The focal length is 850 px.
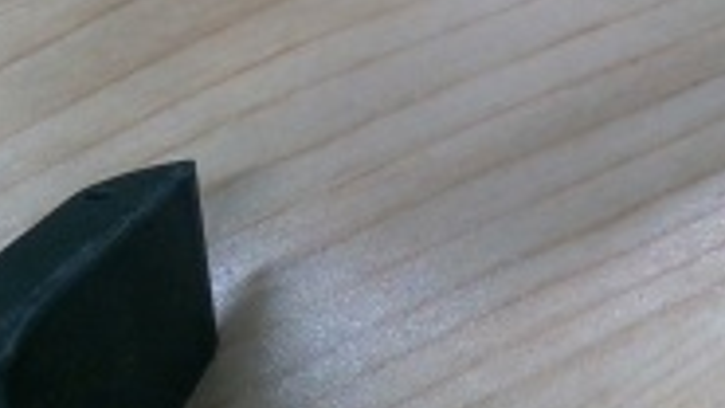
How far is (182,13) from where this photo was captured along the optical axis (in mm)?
111

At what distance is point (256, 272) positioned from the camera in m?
0.095

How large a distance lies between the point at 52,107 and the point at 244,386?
0.043m

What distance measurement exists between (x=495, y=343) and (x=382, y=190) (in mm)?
22

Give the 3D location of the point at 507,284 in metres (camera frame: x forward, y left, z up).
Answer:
(0.090, -0.016, -0.008)

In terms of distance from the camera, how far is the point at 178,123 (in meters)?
0.104

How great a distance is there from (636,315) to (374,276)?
1.10 inches

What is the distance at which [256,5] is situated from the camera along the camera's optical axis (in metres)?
0.110

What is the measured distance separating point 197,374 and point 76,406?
2.3 centimetres

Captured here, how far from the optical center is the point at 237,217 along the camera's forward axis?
0.098 metres

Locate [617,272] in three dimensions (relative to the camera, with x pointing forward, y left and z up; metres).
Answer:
(0.088, -0.027, -0.007)

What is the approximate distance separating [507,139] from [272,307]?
0.032 m

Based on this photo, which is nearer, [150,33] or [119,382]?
[119,382]

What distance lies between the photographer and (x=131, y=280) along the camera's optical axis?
70 millimetres

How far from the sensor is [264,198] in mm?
98

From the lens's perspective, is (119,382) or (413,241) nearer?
(119,382)

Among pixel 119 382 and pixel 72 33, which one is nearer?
pixel 119 382

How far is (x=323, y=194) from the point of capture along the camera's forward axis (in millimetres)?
98

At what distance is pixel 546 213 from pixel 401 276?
0.057 ft

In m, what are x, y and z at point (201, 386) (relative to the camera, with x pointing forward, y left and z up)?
(0.090, 0.016, -0.018)

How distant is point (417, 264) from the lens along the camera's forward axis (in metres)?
0.092
